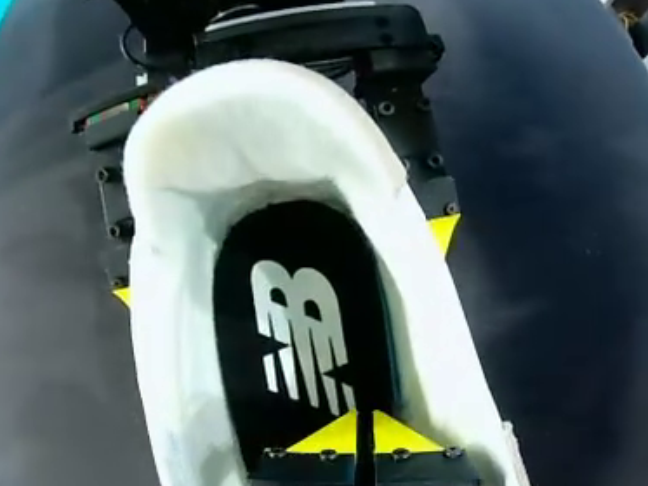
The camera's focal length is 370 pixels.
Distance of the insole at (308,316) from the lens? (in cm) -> The camera is 12.1 cm from the insole at (308,316).
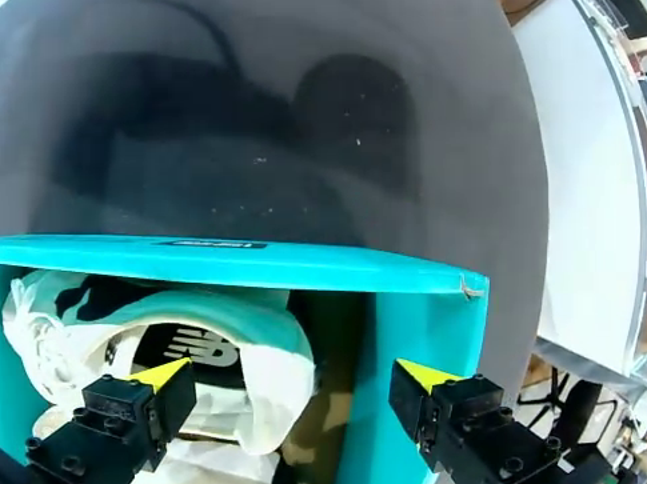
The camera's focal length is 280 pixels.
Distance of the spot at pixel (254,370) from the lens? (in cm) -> The camera is 11.1 cm from the spot at pixel (254,370).
